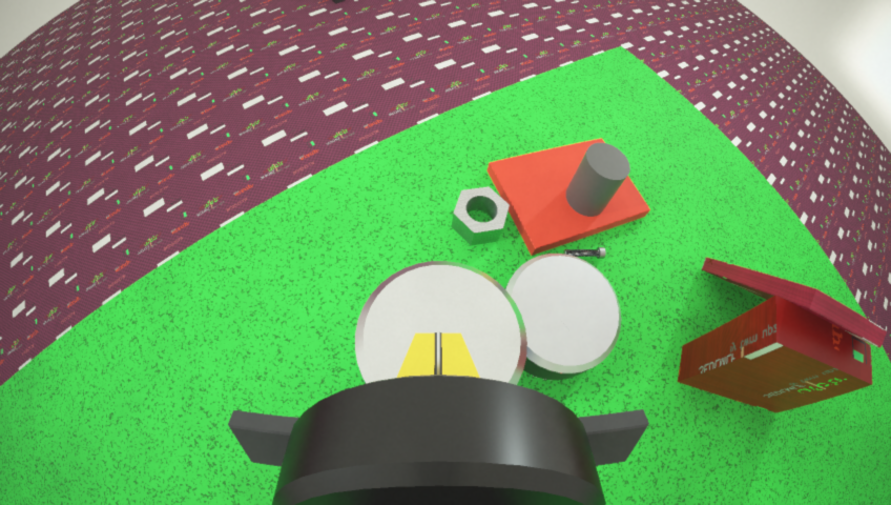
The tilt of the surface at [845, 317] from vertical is 54 deg.
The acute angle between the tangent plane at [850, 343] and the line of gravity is 90 deg.
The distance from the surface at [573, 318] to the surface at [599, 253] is 3.2 inches.
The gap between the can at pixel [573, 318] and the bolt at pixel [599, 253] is 0.6 inches.
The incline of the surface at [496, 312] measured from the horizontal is 0 deg.
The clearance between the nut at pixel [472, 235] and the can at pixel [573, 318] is 1.3 inches.
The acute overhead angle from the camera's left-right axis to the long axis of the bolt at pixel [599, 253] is 2 deg.
